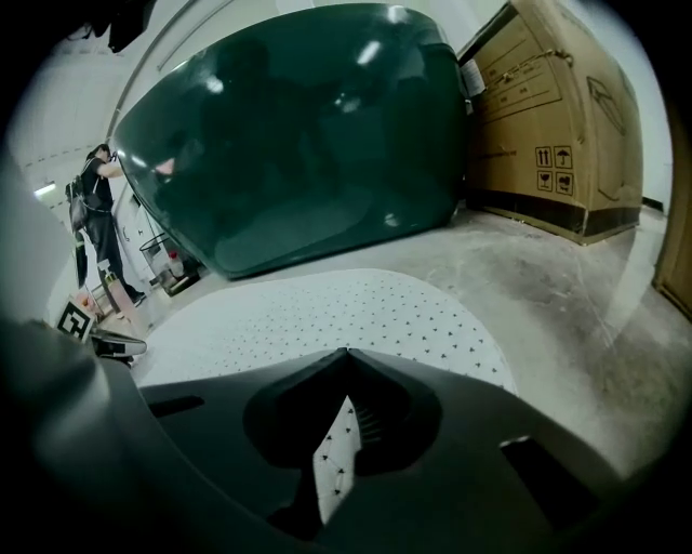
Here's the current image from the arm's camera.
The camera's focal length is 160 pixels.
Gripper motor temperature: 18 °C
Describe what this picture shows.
A wide-angle view from a gripper shows a big, shiny, tub-like object on a floor next to a large cardboard box, with a person standing off to the left.
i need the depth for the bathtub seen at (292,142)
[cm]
24.7cm
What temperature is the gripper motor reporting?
The gripper motor is reporting 18 °C.
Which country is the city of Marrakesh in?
Marrakesh is in Morocco.
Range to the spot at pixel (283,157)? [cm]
26.0cm
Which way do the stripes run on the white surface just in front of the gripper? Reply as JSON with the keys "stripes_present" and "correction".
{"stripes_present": false, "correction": "The white surface has no stripes; it is covered in small dark marks."}
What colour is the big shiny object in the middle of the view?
It is dark green.
